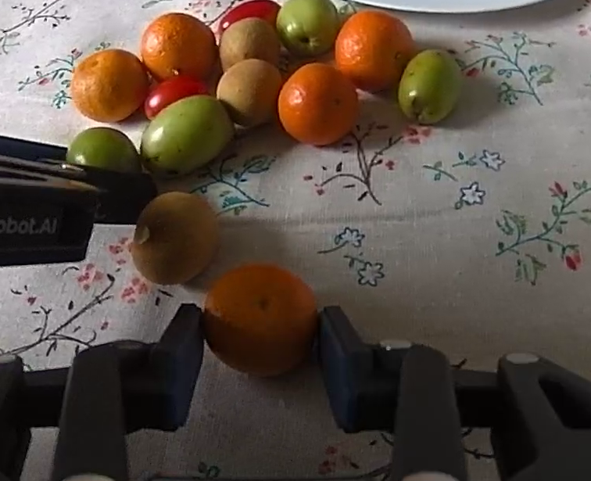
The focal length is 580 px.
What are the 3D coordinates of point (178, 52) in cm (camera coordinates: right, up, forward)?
(-4.8, 7.6, 22.6)

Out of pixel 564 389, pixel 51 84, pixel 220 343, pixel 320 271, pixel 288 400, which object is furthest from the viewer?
pixel 51 84

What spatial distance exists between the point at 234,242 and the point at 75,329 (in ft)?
0.21

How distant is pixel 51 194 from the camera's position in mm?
119

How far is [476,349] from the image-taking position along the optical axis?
0.17 meters

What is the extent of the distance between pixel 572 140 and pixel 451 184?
0.175 ft

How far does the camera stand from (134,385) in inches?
3.81

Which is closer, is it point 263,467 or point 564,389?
point 564,389

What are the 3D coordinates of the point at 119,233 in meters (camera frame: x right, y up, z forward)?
(-0.065, 0.002, 0.208)

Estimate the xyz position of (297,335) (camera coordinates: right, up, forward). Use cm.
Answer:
(0.1, -2.3, 14.0)

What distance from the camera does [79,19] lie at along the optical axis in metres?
0.29

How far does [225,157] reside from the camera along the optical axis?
8.67 inches

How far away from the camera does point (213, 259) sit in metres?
0.20

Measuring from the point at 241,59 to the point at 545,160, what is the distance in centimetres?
12.4

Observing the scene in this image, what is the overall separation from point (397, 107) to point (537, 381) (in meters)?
0.16

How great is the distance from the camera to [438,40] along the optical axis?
0.770 feet

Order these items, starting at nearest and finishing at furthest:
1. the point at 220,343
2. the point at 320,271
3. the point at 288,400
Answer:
1. the point at 220,343
2. the point at 288,400
3. the point at 320,271

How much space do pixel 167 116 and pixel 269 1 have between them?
0.09 metres

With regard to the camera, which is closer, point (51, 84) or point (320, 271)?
point (320, 271)

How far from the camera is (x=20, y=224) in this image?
113 mm

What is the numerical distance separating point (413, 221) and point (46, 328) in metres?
0.13

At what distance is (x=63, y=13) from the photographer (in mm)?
300

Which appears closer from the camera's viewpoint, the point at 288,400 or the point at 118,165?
the point at 288,400
